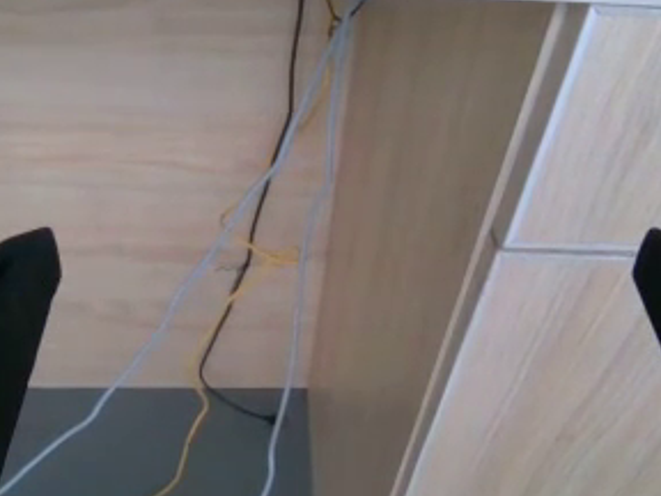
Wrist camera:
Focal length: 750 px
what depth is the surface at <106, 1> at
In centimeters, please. 77.5cm
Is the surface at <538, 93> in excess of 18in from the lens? no
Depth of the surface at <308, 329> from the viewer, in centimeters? 112.6cm
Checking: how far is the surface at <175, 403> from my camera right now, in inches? 46.4in
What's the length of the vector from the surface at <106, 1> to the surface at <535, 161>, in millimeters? 574mm
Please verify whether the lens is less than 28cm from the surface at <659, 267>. yes
